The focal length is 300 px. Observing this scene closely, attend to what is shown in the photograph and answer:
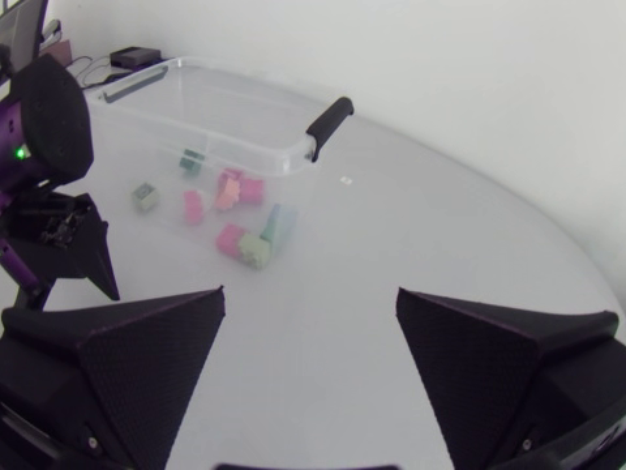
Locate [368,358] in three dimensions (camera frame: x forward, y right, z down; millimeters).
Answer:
(292, 58, 131)

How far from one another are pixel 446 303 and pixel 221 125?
0.412m

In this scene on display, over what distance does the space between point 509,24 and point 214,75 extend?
567 mm

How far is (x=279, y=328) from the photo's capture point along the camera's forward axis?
0.302 meters

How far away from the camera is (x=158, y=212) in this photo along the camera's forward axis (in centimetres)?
38.2

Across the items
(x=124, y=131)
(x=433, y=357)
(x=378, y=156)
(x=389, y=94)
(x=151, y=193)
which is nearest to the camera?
(x=433, y=357)

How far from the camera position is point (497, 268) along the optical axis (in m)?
0.411

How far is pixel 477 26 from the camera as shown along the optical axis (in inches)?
16.56

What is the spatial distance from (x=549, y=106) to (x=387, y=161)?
1.289ft

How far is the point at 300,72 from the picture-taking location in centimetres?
69.7

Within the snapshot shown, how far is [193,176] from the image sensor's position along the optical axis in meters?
0.275

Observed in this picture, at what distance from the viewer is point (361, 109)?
68.1 cm

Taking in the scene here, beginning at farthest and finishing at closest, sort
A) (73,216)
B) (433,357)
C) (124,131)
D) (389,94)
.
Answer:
(389,94)
(124,131)
(73,216)
(433,357)

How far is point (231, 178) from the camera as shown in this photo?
0.253 meters

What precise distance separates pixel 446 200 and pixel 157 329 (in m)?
0.534

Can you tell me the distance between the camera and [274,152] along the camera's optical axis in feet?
0.667

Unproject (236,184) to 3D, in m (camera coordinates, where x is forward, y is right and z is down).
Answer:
(0.265, -0.070, -0.046)

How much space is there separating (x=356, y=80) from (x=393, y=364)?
62.0 cm

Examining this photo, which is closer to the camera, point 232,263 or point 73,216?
point 73,216

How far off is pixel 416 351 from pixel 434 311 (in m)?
0.020

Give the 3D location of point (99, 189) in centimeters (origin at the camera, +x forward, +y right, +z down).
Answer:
(39.2, -35.0, -6.9)

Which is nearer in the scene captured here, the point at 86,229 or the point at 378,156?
the point at 86,229

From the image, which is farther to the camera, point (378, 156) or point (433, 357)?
point (378, 156)
